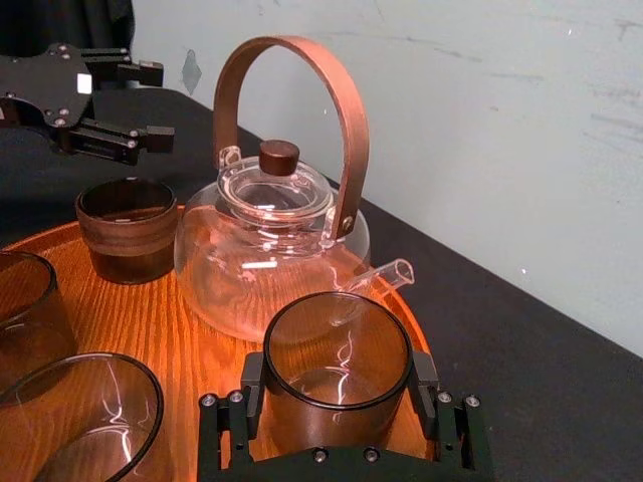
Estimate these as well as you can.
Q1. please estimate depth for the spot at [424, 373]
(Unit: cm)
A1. It's about 17 cm away.

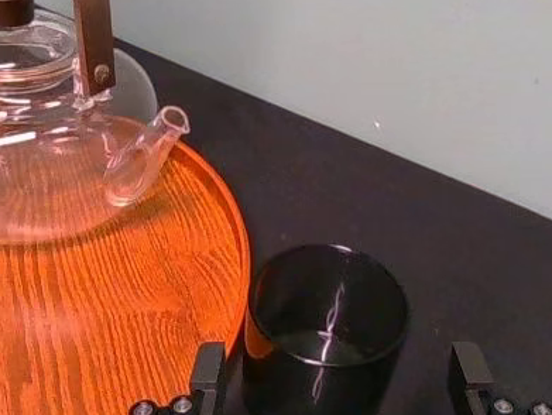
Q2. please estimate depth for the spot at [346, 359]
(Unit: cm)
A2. It's about 27 cm away.

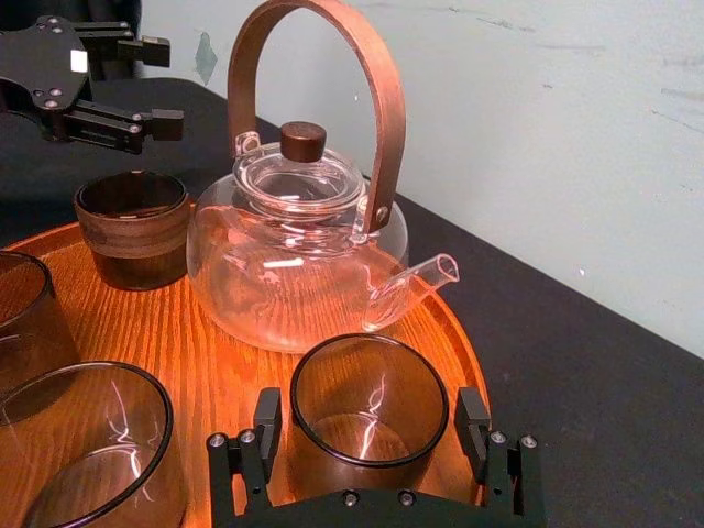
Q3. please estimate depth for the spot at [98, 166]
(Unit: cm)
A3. It's about 46 cm away.

